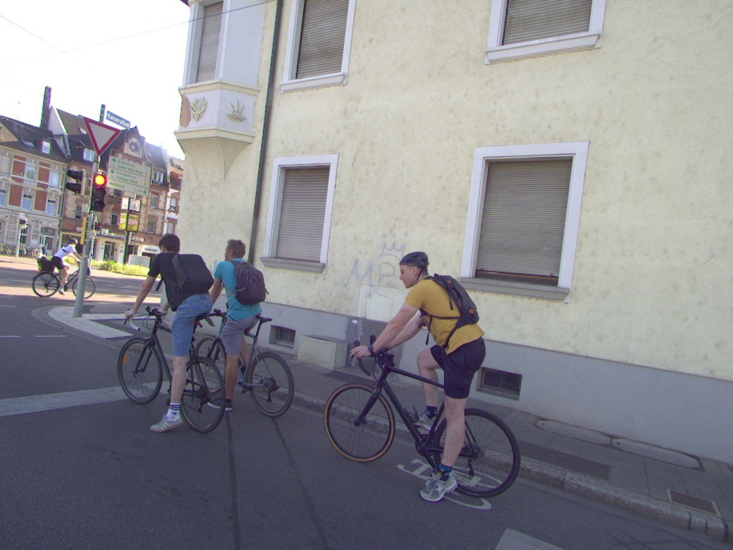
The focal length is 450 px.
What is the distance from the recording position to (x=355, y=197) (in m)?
7.91

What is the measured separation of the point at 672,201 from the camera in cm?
570

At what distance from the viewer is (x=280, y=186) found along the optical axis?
8856 millimetres

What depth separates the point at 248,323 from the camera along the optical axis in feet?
16.3

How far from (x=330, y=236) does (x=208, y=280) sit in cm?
404

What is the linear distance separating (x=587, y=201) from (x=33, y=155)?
60769 millimetres

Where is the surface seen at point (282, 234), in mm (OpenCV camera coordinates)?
(-1653, -754, 8860)

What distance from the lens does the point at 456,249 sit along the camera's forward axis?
6.97 m

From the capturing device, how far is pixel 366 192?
25.5ft

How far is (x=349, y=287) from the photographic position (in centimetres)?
787

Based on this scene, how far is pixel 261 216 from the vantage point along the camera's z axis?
8.99 metres

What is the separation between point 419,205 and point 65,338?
6.45 m

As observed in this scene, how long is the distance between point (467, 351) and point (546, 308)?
3257mm

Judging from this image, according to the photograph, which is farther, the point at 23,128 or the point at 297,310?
the point at 23,128

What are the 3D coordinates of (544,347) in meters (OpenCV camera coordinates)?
(2.44, 0.95, 6.26)

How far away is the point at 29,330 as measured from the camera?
790 cm

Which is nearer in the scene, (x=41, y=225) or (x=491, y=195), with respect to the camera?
(x=491, y=195)

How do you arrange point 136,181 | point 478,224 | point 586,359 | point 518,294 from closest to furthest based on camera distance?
point 586,359 < point 518,294 < point 478,224 < point 136,181

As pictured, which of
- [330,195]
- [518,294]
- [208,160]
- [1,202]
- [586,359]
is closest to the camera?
[586,359]

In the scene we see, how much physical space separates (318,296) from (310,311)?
0.97ft

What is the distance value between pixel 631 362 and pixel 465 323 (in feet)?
11.3

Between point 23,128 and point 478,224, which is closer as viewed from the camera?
point 478,224

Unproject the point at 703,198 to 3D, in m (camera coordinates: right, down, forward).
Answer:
(4.02, -0.88, 5.56)
